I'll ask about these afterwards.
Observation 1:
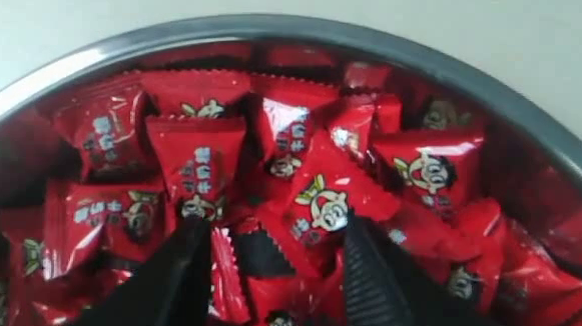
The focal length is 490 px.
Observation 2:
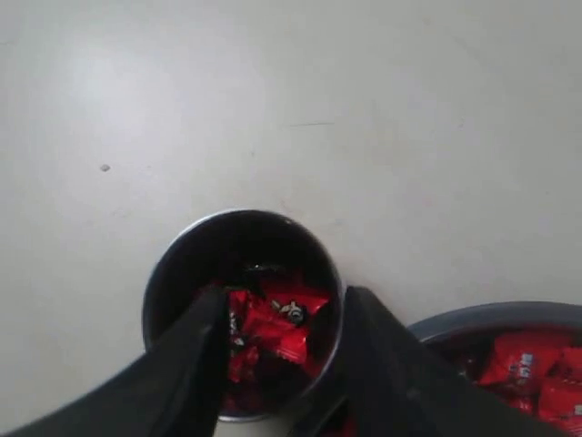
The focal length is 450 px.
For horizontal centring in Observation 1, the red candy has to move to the right.
